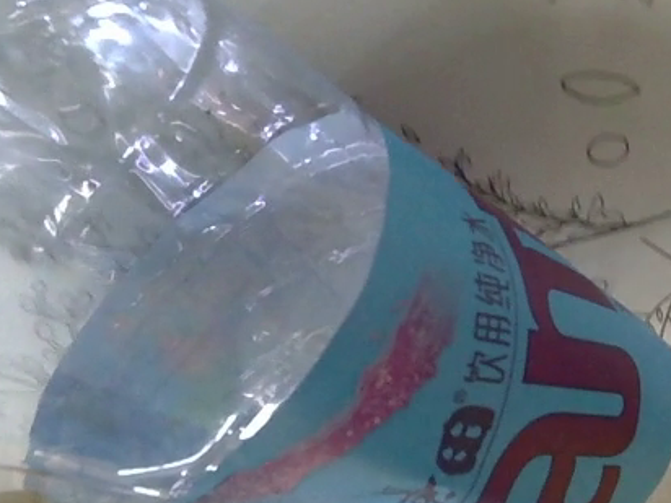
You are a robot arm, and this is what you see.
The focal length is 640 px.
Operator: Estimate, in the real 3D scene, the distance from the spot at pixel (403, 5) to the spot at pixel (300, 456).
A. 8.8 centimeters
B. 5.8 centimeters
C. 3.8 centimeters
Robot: B.
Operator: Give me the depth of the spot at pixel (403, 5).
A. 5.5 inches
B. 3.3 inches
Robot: B.
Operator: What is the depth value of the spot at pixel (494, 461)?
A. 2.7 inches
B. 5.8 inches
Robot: A.
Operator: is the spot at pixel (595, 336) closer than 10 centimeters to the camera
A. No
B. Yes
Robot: B.
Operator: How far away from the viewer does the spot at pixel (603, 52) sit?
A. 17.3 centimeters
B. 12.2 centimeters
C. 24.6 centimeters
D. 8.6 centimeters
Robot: D.
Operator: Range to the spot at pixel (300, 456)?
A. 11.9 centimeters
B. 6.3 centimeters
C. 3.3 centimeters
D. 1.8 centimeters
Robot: B.
